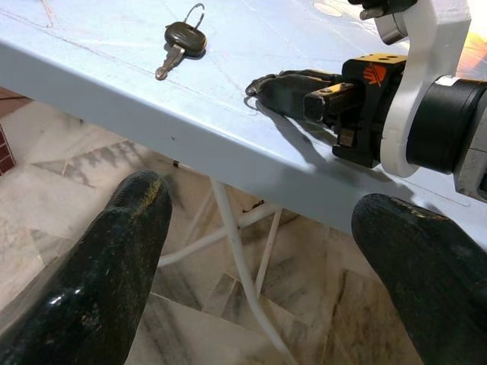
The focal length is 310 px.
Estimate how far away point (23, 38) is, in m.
0.211
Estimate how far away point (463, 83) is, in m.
0.138
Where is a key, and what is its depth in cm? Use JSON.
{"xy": [185, 39], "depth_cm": 24.8}
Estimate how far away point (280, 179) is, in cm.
20.6
